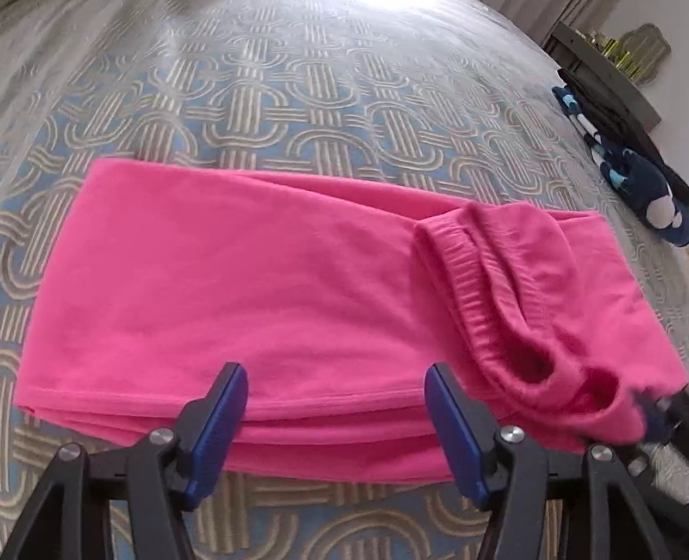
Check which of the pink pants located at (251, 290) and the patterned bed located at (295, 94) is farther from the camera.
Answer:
The patterned bed.
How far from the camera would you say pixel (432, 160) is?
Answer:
0.251 metres.
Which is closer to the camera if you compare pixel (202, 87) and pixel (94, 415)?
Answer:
Pixel (94, 415).
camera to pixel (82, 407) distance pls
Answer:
0.099 metres.
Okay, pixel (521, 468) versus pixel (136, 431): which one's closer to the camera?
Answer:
Pixel (521, 468).
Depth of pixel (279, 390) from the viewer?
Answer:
0.129 metres.
